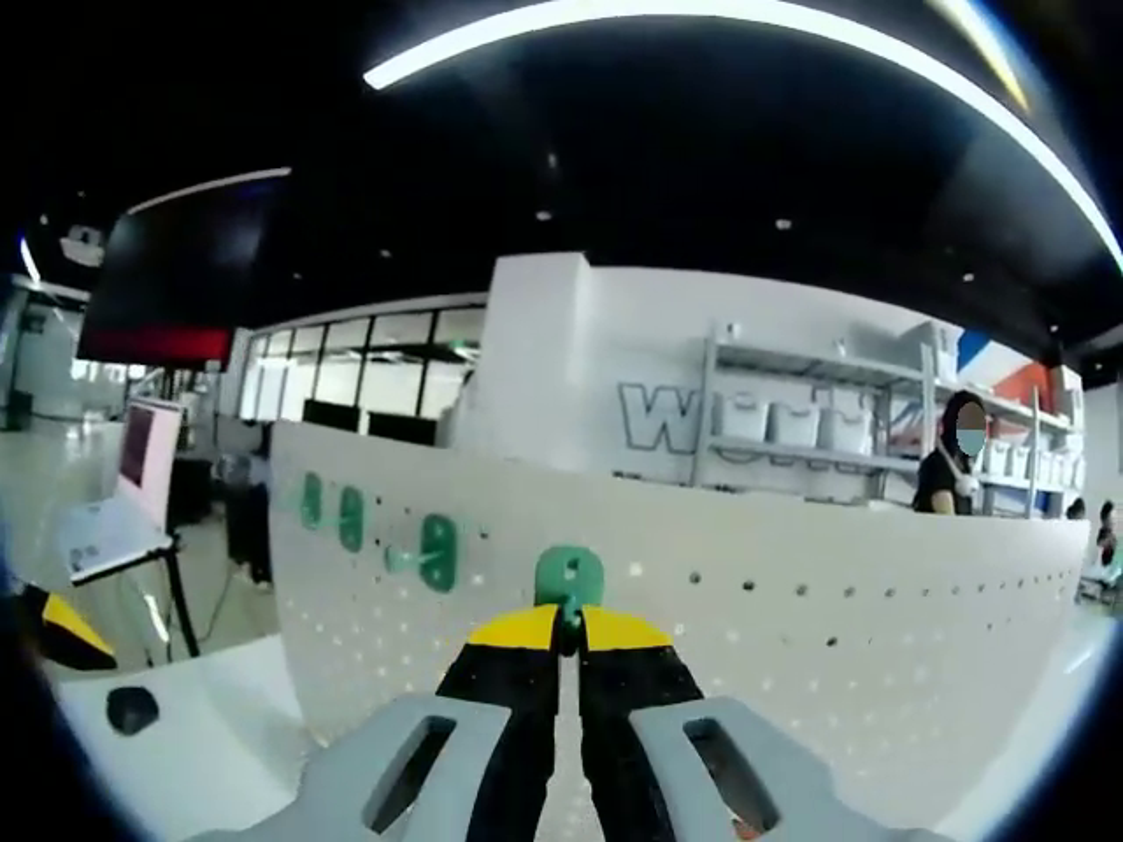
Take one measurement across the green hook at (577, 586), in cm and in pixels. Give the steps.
True span ≈ 2.5 cm
Edge pixels: (536, 584), (605, 588)
Span in pixels = √((605 − 536)² + (588 − 584)²) = 69 px
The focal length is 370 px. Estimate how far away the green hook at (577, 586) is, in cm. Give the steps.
Depth = focal length × true span / span in pixels = 370 × 2.5 / 69 = 13.4 cm
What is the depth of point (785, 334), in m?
2.318
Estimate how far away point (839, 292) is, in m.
2.146
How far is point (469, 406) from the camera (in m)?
2.639
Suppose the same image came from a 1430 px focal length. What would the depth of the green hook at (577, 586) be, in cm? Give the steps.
Depth = focal length × true span / span in pixels = 1430 × 2.5 / 69 = 51.8 cm
